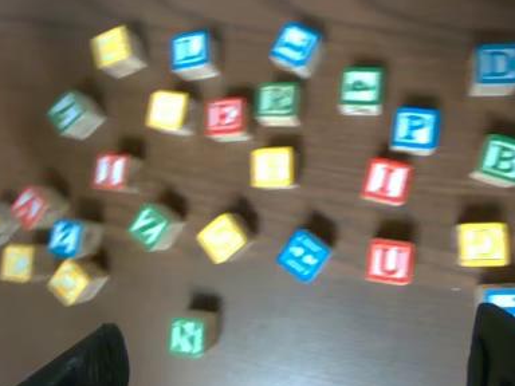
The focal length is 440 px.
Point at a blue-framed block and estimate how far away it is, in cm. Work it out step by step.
Pixel: (306, 253)
Edge pixels: (291, 273), (317, 238)
Size in pixels = sqrt((317 - 291)^2 + (273 - 238)^2) = 44 px
True size ≈ 3.3 cm
Depth = focal length * true size / size in pixels = 440 * 3.3 / 44 = 33.0 cm
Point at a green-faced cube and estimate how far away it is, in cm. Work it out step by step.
Pixel: (506, 154)
Edge pixels: (495, 185), (510, 138)
Size in pixels = sqrt((510 - 495)^2 + (185 - 138)^2) = 49 px
True size ≈ 3.5 cm
Depth = focal length * true size / size in pixels = 440 * 3.5 / 49 = 31.4 cm
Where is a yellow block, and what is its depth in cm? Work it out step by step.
Pixel: (484, 247)
Edge pixels: (459, 244), (507, 244)
Size in pixels = 507 - 459 = 48 px
True size ≈ 3.3 cm
Depth = focal length * true size / size in pixels = 440 * 3.3 / 48 = 30.2 cm
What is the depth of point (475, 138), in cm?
34.3
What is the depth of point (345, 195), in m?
0.36
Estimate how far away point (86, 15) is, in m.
0.43
